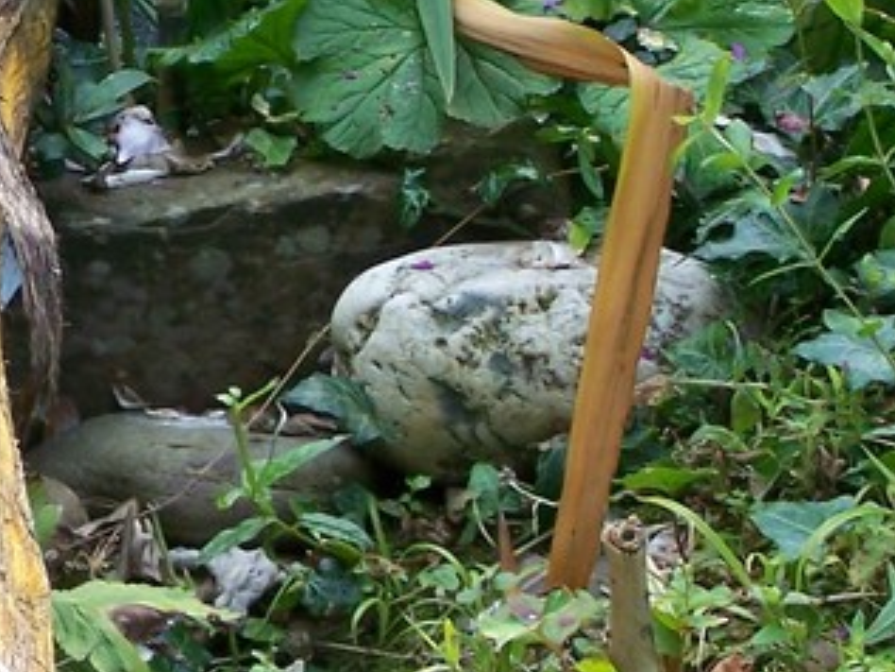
How far do you reckon the smooth grey stone at (239, 265) is from the rock beside log at (488, 344)? Measure in metres. Answer in a sentence.

The rock beside log at (488, 344) lies at a distance from the smooth grey stone at (239, 265) of about 0.18 metres.

How long is the rock beside log at (488, 344), as best you can tell? Measure in metres. Answer in a sentence.

Judging from the image, the rock beside log at (488, 344) is about 0.18 metres long.

So how far away from us is the rock beside log at (488, 344) in this picture? Measure in metres. Answer in a sentence.

The rock beside log at (488, 344) sits 2.14 metres from the camera.

